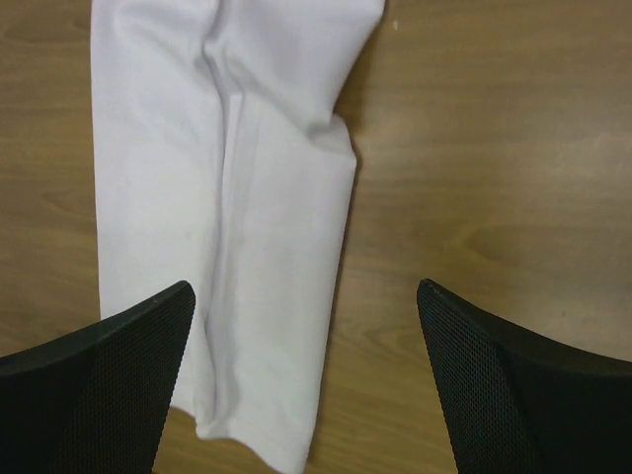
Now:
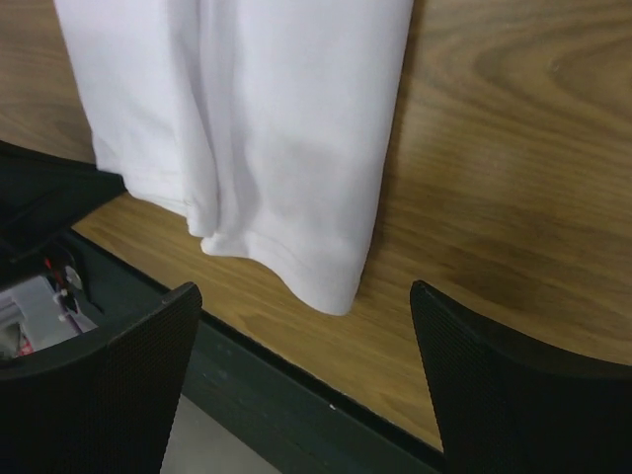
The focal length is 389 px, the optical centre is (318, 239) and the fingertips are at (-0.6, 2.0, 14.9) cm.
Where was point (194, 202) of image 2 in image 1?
[200, 402]
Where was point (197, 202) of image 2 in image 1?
[202, 402]
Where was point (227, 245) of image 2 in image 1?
[218, 429]
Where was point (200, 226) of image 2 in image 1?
[203, 418]
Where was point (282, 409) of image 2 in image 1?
out of view
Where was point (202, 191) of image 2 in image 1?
[206, 392]
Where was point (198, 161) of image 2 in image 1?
[204, 370]
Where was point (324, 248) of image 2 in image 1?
[283, 426]
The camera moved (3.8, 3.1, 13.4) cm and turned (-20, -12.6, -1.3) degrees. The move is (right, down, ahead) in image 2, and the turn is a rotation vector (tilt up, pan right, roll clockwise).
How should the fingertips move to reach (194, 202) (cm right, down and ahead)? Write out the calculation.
Match in image 1: (200, 402)
Lens distortion: small
Without the rotation = (200, 402) rotated by (20, 12.6, 1.3) degrees = (293, 252)
Parallax in x = 293 - 194 = 99 px
Pixels from centre = 293 - 318 = -25 px
Depth = (focal length × move right - pixels from centre × move ahead) / parallax = (389 × 3.8 - (-25) × 13.4) / 99 = (1478.2 - (-335)) / 99 = 1813.2 / 99 = 18.3 cm
Right of the camera = (x - centre x) × depth / focal length = (194 - 318) × 18.3 / 389 = -5.8 cm
Down from the camera = (y - centre y) × depth / focal length = (202 - 239) × 18.3 / 389 = -1.7 cm
Offset = (right, down, depth) - fingertips = (-5.8, -1.7, 18.3) - (-0.6, 2.0, 14.9) = (-5.2, -3.7, 3.4) cm
Would the fingertips close on that exact spot? no
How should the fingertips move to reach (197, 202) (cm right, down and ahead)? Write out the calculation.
Match in image 1: (202, 402)
Lens distortion: small
Without the rotation = (202, 402) rotated by (20, 12.6, 1.3) degrees = (295, 253)
Parallax in x = 295 - 197 = 98 px
Pixels from centre = 295 - 318 = -23 px
Depth = (focal length × move right - pixels from centre × move ahead) / parallax = (389 × 3.8 - (-23) × 13.4) / 98 = (1478.2 - (-308.2)) / 98 = 1786.4 / 98 = 18.2 cm
Right of the camera = (x - centre x) × depth / focal length = (197 - 318) × 18.2 / 389 = -5.7 cm
Down from the camera = (y - centre y) × depth / focal length = (202 - 239) × 18.2 / 389 = -1.7 cm
Offset = (right, down, depth) - fingertips = (-5.7, -1.7, 18.2) - (-0.6, 2.0, 14.9) = (-5.1, -3.7, 3.3) cm
Would the fingertips close on that exact spot? no
